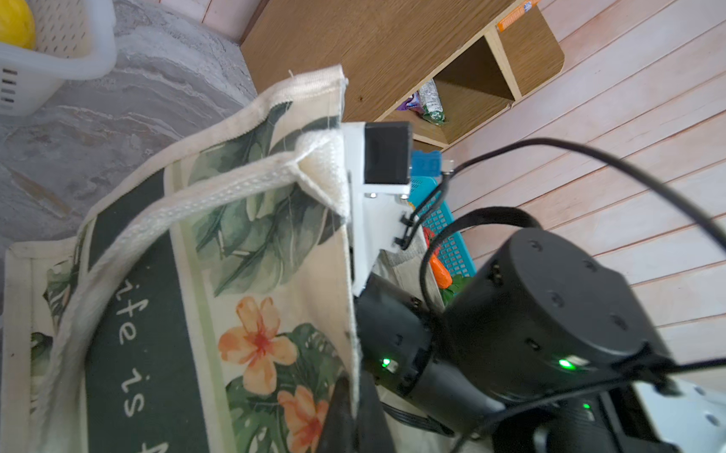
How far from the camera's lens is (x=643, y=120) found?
51.9 centimetres

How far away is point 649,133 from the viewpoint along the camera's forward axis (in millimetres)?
517

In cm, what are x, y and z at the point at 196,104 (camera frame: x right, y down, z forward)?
(-22.6, -15.4, 37.8)

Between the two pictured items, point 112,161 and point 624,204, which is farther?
point 624,204

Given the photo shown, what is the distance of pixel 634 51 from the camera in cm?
51.9

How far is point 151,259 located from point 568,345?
190 mm

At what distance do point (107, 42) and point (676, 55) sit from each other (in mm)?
775

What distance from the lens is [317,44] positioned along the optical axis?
1.320ft

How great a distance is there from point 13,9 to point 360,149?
0.302m

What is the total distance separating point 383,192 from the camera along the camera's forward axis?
6.31 inches

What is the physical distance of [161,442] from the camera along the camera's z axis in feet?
0.407

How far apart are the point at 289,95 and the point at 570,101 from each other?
646 millimetres

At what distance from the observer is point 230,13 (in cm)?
48.5

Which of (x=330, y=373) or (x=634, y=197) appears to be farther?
(x=634, y=197)

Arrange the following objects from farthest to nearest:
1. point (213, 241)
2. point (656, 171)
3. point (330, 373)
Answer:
1. point (656, 171)
2. point (213, 241)
3. point (330, 373)

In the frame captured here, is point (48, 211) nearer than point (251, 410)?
No

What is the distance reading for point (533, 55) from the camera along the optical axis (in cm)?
52.2

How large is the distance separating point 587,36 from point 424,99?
342mm

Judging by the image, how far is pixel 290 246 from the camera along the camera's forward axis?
12.1 centimetres

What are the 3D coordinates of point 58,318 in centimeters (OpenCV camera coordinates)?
(-22.9, 6.4, 20.5)

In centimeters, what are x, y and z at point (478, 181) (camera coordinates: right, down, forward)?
(26.8, -9.8, 67.7)

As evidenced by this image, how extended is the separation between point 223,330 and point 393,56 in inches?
13.14

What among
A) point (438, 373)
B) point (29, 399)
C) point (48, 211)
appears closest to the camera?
point (438, 373)
